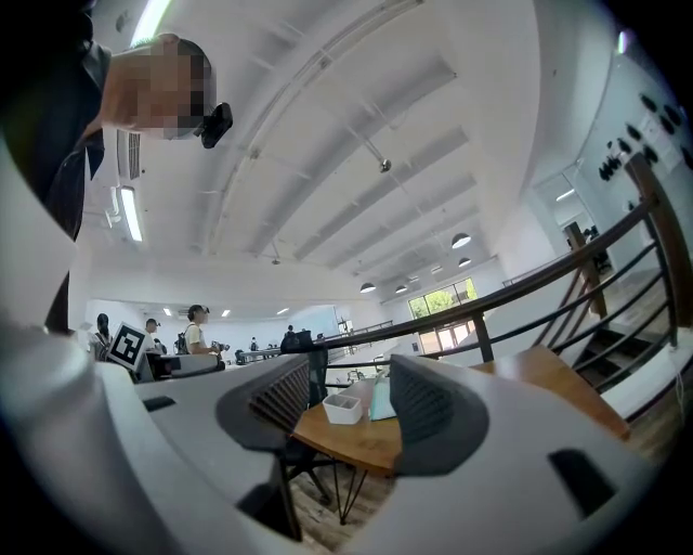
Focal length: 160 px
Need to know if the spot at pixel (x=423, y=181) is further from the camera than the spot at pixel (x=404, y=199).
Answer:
no
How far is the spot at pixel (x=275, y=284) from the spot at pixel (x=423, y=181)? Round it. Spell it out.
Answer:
five hundred twelve centimetres
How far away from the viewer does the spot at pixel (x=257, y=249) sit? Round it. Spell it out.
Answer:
four hundred twenty-five centimetres
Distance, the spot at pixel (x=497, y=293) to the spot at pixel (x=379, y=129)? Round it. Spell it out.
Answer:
two hundred sixty-four centimetres
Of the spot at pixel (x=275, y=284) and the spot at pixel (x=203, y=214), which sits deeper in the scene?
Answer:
the spot at pixel (x=275, y=284)
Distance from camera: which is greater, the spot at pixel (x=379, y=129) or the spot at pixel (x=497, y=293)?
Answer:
the spot at pixel (x=379, y=129)
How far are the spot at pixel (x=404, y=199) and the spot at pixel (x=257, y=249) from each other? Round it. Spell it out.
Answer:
four hundred twenty-seven centimetres
